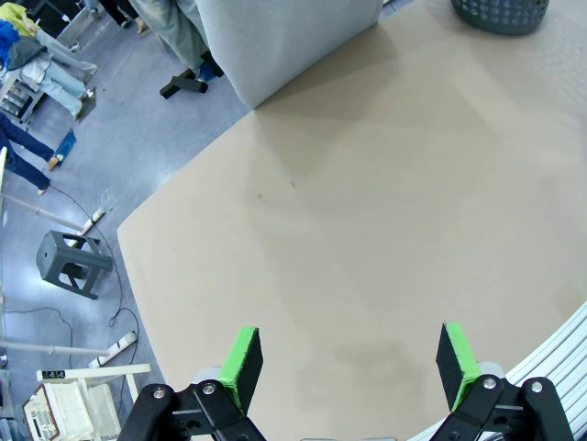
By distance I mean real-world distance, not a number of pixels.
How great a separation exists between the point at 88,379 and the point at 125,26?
359.4cm

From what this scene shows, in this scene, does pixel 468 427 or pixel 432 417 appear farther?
pixel 432 417

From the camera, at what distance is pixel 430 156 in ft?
1.448

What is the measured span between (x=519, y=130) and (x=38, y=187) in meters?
3.408

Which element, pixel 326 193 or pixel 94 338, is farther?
pixel 94 338

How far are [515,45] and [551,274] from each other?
394mm

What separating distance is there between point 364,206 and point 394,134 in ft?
0.399

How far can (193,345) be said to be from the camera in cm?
50.1

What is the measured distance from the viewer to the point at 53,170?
2581mm

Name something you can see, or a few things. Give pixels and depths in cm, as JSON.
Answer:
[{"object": "grey stool", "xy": [69, 265], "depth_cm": 174.8}, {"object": "pants", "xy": [285, 38], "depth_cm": 44.8}]

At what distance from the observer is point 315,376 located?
0.418 meters

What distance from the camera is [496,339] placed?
1.124 feet

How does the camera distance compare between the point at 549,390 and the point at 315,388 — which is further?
the point at 315,388

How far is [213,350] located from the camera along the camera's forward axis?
0.486 metres

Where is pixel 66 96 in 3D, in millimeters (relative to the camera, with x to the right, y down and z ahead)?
(-2144, -1210, 2455)

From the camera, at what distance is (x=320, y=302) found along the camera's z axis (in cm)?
44.6

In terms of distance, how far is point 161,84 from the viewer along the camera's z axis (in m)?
2.220

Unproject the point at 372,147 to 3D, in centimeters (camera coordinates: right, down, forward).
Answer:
(12.0, -11.6, 47.9)
